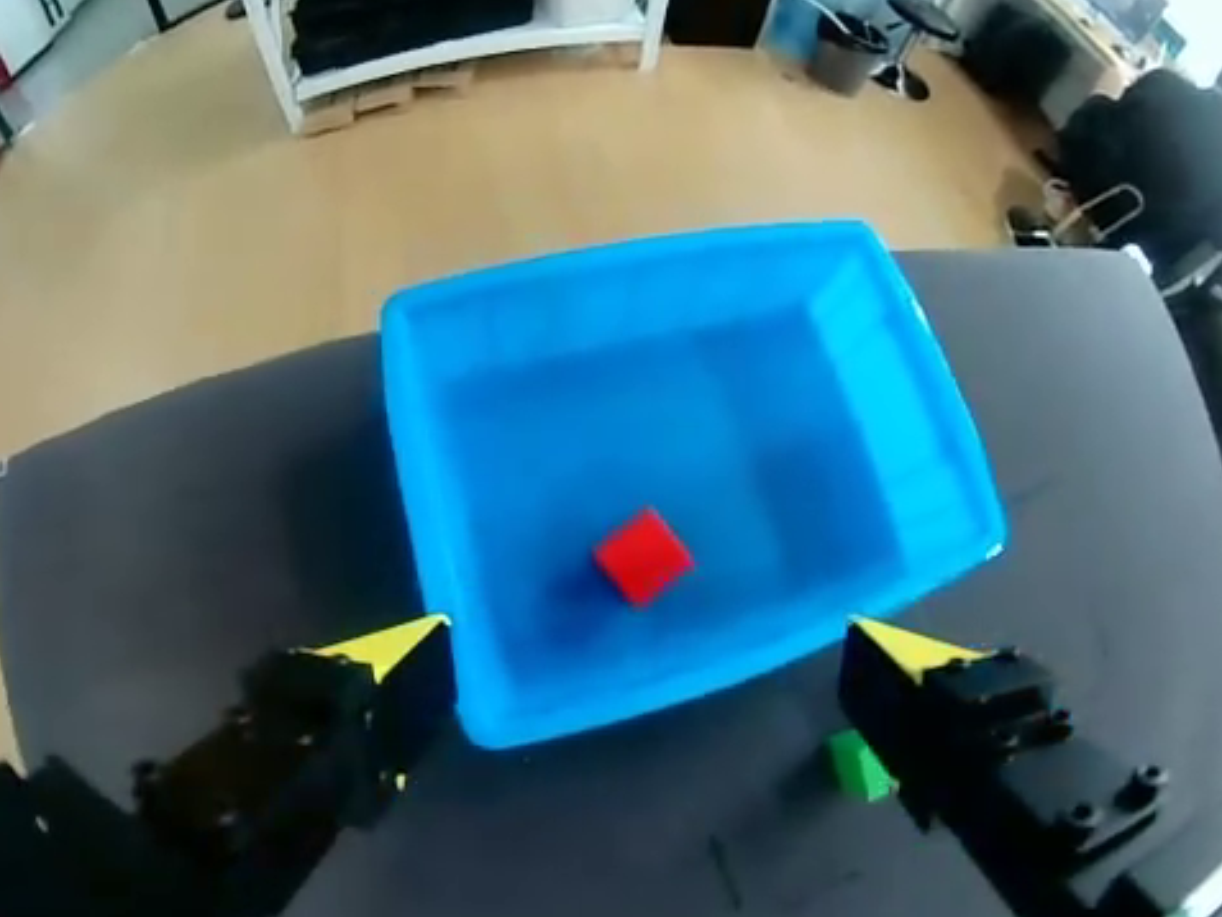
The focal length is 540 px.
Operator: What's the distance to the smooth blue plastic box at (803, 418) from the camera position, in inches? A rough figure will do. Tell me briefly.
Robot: 11 inches.
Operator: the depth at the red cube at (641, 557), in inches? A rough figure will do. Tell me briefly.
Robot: I'd say 8 inches.
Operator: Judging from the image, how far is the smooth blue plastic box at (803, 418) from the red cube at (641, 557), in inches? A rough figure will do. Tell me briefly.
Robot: Close to 5 inches.
